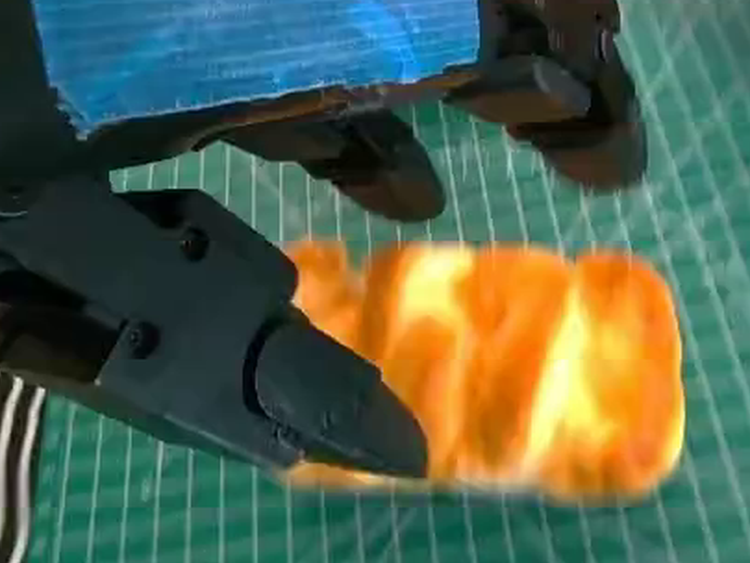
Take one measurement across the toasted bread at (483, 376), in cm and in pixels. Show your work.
True span ~ 5.5 cm
Opposite edges: (480, 488), (488, 244)
Apparent span = sqrt((488 - 480)**2 + (488 - 244)**2) = 244 px
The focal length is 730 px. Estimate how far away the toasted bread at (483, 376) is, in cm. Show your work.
Depth = focal length * true span / apparent span = 730 * 5.5 / 244 = 16.5 cm
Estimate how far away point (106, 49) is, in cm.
5.5
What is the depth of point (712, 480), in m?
0.180
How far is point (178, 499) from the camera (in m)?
0.202
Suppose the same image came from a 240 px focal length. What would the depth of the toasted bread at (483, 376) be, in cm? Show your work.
Depth = focal length * true span / apparent span = 240 * 5.5 / 244 = 5.4 cm
